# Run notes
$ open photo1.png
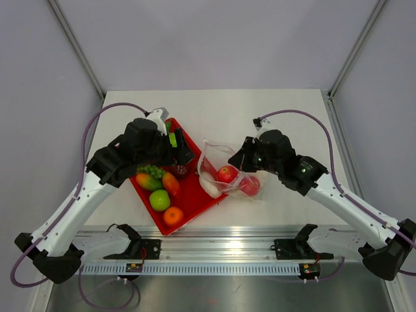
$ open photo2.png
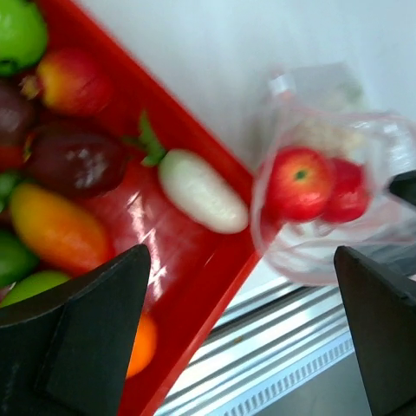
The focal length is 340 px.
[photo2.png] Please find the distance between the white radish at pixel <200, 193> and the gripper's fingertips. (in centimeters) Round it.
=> 23 centimeters.
